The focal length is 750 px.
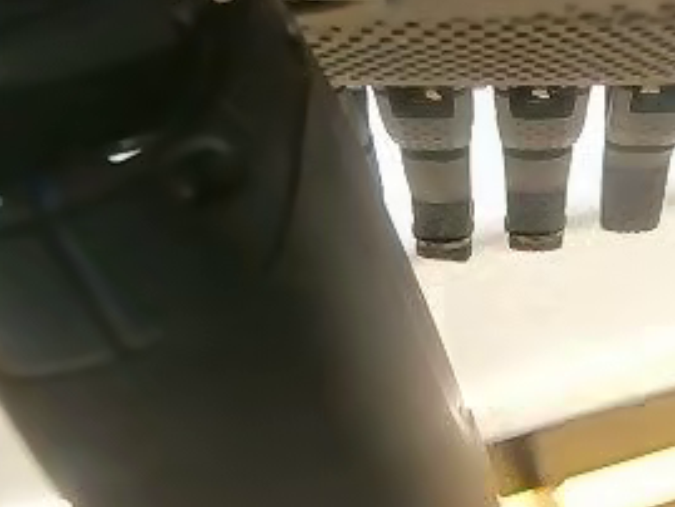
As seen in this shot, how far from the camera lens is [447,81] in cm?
9.2

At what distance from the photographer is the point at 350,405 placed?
0.210 feet

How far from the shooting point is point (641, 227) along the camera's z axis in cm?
15.0

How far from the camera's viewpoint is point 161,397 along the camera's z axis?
2.34 inches

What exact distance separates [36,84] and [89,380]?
0.067ft

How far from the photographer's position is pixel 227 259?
57 mm

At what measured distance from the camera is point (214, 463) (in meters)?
0.061

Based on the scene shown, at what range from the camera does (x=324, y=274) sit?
0.062m

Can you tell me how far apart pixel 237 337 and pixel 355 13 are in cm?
3.4

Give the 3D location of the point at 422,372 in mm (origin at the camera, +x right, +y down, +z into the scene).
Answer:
(8, 12, 75)

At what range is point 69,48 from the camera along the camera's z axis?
0.191ft

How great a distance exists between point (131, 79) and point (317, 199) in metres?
0.015

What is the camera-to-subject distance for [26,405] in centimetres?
6.2

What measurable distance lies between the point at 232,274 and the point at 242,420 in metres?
0.012

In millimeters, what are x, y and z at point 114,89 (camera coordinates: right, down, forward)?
(-14, -11, 58)

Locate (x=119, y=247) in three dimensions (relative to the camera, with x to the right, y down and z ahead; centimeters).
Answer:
(-1.4, 0.0, 5.6)
